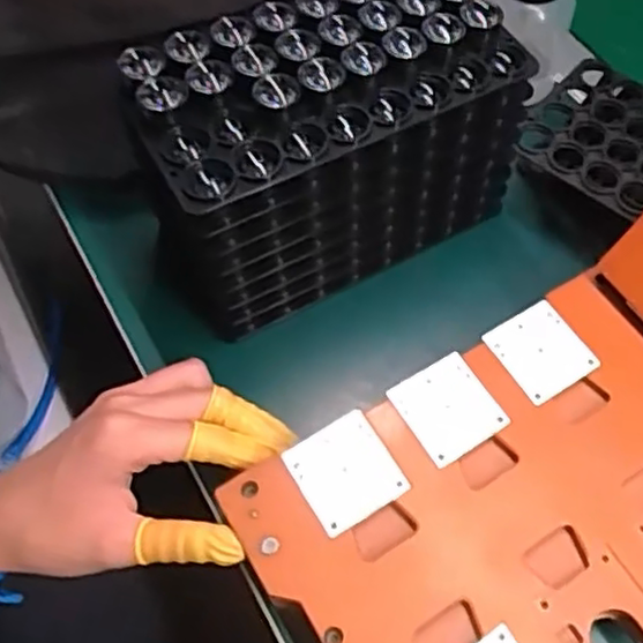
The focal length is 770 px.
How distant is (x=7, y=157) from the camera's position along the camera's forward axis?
498 millimetres

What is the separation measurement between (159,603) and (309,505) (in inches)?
10.98

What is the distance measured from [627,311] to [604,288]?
18mm

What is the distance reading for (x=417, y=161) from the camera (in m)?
0.40

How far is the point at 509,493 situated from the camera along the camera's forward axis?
0.36 meters

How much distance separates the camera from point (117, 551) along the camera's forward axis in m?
0.37

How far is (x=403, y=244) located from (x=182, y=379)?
15.3cm

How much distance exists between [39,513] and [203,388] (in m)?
0.09

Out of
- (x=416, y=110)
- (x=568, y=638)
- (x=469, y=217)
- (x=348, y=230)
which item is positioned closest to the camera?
(x=568, y=638)

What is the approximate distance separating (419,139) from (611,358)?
0.15m

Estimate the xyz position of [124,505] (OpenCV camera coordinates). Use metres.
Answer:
(-0.089, 0.084, 0.372)

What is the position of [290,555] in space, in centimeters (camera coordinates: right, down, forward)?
(-1.3, 10.5, 35.5)

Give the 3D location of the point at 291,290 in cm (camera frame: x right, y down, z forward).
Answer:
(-1.6, -1.8, 44.0)

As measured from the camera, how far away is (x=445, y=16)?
0.38 metres

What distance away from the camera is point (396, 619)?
339 mm

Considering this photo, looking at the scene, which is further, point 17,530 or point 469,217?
point 469,217

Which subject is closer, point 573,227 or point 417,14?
point 417,14

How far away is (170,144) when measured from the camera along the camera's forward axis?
35.9 cm

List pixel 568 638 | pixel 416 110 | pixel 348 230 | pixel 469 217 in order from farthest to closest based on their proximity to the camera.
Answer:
pixel 469 217 > pixel 348 230 > pixel 416 110 > pixel 568 638

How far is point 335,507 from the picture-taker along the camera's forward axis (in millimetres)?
364

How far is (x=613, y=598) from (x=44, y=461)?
0.883 feet

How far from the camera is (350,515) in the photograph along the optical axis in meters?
0.36

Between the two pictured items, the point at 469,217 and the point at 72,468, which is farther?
the point at 469,217
